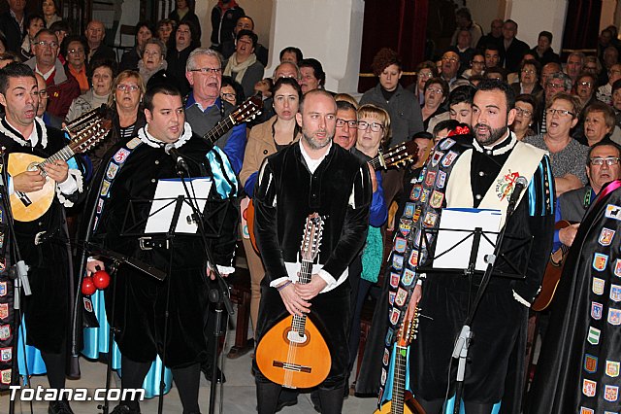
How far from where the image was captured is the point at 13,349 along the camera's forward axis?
18.0 ft

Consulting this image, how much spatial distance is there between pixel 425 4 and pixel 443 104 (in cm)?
408

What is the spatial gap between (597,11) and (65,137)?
15530 mm

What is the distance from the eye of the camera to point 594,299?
501 centimetres

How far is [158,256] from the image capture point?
5500mm

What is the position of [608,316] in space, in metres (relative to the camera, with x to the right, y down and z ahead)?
(1.58, 0.58, 4.93)

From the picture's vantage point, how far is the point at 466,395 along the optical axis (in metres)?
5.28

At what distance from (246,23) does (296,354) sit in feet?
28.0

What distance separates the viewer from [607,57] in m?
14.3

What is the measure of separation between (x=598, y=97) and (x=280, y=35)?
417 centimetres

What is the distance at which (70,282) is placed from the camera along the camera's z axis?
5.67 metres

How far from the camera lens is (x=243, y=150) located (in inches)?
266

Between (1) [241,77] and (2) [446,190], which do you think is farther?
(1) [241,77]

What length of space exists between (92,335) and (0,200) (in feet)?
4.44

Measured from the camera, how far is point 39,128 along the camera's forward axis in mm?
5535

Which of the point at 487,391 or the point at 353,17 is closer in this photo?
the point at 487,391

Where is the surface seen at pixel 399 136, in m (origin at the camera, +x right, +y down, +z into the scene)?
(0.88, -0.70, 9.25)

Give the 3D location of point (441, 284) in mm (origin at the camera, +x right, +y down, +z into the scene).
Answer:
(735, 431, 5199)

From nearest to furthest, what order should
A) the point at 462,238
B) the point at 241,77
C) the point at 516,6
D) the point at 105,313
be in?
1. the point at 462,238
2. the point at 105,313
3. the point at 241,77
4. the point at 516,6

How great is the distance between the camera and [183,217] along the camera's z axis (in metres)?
5.14

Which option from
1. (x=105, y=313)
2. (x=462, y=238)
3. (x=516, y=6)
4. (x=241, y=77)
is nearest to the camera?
(x=462, y=238)

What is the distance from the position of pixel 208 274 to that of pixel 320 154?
1012mm

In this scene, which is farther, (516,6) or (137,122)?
(516,6)
